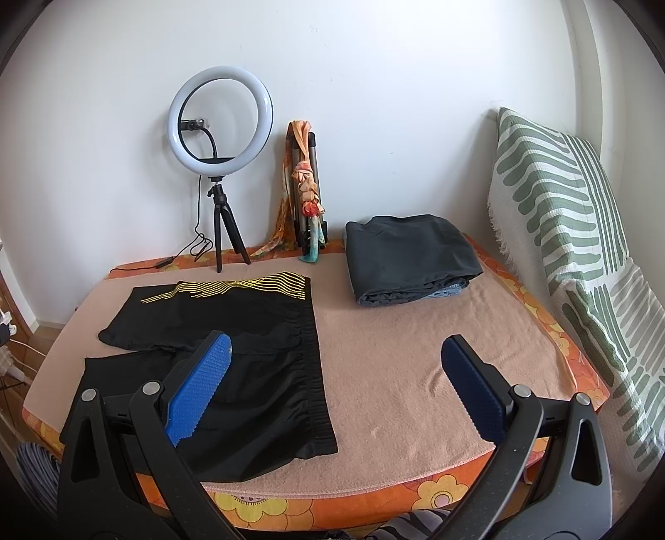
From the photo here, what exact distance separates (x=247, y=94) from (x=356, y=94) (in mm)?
264

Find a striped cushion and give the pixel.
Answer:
(582, 233)

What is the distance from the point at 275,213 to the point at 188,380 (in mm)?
629

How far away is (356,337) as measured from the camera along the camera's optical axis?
1.329ft

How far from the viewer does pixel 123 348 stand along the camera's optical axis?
357mm

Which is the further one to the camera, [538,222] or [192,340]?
[538,222]

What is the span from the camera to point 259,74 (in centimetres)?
47.4

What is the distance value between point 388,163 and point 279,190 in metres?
0.292

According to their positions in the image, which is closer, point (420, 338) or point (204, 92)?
point (420, 338)

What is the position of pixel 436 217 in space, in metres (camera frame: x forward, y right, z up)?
(0.593, 0.251, 0.112)

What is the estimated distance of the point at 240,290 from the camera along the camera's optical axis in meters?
0.506

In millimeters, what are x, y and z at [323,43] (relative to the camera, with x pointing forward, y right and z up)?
(448, -24, 524)

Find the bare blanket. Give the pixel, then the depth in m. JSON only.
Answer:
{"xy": [416, 353], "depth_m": 0.368}

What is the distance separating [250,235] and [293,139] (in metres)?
0.299

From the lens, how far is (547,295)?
0.454 metres

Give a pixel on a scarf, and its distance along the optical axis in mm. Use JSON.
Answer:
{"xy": [308, 187], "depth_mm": 530}

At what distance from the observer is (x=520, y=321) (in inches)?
15.66

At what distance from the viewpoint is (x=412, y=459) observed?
224 millimetres

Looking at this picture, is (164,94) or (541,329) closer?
(541,329)

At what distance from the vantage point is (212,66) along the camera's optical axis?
44.0 cm
